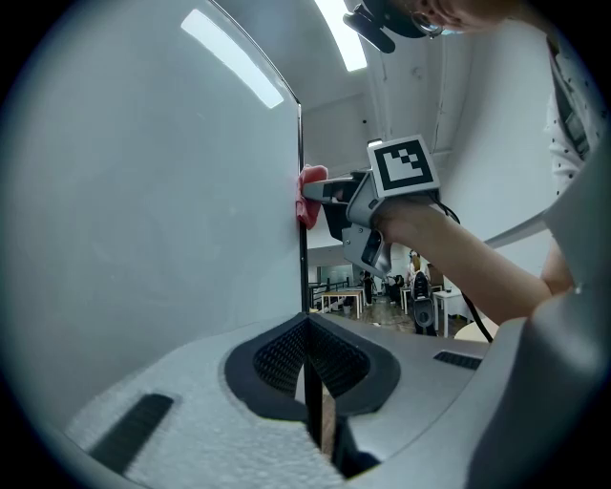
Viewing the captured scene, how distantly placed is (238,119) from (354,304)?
5546mm

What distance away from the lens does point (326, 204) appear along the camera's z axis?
0.218 metres

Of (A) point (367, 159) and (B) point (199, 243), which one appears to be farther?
(A) point (367, 159)

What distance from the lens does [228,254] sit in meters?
0.121

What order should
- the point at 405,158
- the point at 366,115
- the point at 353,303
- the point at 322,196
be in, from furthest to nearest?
the point at 353,303, the point at 366,115, the point at 322,196, the point at 405,158

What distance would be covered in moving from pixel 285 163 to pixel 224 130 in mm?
121

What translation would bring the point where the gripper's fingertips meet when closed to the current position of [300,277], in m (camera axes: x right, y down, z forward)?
(-0.015, 0.002, 0.105)

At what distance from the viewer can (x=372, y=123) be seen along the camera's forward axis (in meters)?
1.768

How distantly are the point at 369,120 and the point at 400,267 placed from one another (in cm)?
496.8

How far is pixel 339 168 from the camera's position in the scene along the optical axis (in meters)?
2.852

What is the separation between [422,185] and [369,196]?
0.054 metres

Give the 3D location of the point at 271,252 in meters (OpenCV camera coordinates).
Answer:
(-0.040, 0.014, 0.172)

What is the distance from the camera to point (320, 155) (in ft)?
8.311

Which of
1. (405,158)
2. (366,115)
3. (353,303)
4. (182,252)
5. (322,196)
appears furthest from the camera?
(353,303)

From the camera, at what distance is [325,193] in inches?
7.71

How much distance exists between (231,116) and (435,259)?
0.952 feet

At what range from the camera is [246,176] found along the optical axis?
15.0 cm

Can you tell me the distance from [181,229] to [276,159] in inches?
6.95

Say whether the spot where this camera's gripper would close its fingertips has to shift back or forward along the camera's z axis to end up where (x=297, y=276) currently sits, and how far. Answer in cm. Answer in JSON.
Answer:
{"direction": "forward", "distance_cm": 9.9}

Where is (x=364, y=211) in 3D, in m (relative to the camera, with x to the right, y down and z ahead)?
(0.063, -0.032, 0.146)

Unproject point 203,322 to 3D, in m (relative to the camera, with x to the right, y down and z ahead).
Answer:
(-0.077, 0.062, 0.089)

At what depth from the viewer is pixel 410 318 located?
293.1 cm

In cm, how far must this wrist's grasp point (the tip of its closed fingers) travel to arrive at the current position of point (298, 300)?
9.9

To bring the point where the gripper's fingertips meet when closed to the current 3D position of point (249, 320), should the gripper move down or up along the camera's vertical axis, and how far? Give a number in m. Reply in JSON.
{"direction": "down", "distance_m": 0.025}

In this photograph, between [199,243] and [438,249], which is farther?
[438,249]

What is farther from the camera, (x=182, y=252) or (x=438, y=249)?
(x=438, y=249)

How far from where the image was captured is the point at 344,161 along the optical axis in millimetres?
2663
